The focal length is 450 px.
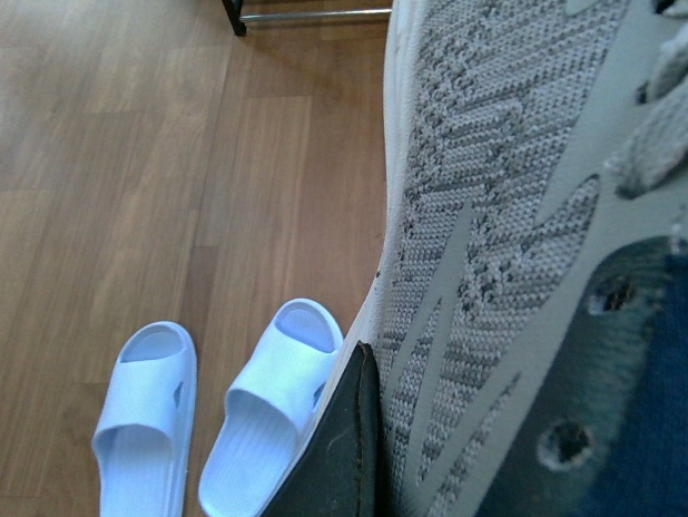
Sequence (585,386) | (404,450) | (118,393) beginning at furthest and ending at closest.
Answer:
(118,393)
(404,450)
(585,386)

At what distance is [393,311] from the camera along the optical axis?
8.6cm

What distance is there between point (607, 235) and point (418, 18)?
7.1 centimetres

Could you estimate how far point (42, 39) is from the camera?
0.76 m

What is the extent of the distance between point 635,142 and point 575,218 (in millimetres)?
12

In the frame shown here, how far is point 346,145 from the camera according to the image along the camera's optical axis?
58.5 centimetres

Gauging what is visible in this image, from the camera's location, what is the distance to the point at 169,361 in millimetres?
471

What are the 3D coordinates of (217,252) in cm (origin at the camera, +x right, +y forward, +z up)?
(-15.6, 54.7, 0.7)

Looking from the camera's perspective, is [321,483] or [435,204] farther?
[435,204]

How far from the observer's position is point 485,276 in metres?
0.07

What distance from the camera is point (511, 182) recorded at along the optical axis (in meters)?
0.07

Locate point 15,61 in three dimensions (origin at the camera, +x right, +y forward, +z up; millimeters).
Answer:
(-557, 744, 333)

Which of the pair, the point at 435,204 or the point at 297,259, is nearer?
the point at 435,204

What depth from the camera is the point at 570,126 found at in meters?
0.07

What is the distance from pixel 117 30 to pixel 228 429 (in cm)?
68.4

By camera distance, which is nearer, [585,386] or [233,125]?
[585,386]

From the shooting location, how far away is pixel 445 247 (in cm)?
7.8

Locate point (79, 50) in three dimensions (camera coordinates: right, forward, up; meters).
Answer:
(-0.442, 0.735, 0.347)

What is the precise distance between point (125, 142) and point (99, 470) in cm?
43.8

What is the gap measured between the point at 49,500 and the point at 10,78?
66.3 cm

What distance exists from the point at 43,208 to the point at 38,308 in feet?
0.49

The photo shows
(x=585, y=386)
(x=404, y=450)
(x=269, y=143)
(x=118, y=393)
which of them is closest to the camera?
(x=585, y=386)

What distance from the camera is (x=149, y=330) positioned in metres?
0.51
